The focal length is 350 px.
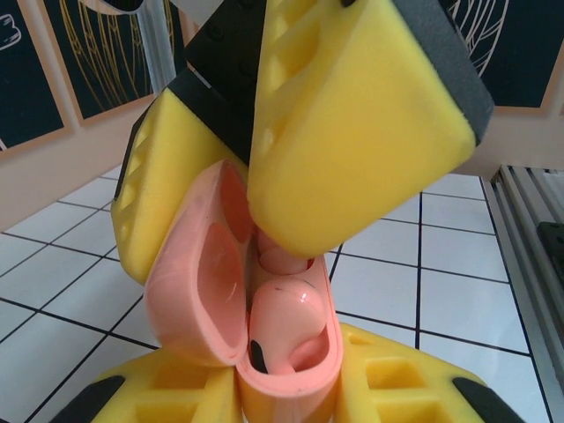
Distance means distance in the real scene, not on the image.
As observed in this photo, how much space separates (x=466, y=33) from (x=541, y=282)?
427 millimetres

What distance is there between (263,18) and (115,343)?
0.347m

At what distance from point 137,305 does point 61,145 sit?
14.97 inches

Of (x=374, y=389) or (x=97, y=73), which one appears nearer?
(x=374, y=389)

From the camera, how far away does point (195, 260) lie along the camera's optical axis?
0.058 meters

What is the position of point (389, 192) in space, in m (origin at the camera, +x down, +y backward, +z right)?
(-0.003, -0.056, 0.017)

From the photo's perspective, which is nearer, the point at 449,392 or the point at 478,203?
the point at 449,392

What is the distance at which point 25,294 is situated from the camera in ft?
1.348

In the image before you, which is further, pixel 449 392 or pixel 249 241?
pixel 249 241

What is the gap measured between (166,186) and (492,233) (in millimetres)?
505

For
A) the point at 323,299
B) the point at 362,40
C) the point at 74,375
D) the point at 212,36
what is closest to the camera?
the point at 362,40

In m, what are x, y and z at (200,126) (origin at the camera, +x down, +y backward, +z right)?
(-0.028, -0.110, -0.025)

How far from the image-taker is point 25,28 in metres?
0.526

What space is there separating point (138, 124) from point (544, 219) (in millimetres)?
583

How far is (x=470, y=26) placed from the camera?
579mm

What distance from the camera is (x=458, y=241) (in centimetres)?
46.9

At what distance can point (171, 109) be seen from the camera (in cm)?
10.4

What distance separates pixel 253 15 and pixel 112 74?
2.296ft

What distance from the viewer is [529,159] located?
0.647 m

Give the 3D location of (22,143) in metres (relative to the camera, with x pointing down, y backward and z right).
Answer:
(-0.111, -0.543, -0.406)

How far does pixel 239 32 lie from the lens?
0.368 feet

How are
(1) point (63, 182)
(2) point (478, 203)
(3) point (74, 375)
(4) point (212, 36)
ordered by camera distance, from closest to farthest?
1. (4) point (212, 36)
2. (3) point (74, 375)
3. (2) point (478, 203)
4. (1) point (63, 182)

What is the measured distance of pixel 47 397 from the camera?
0.301 meters
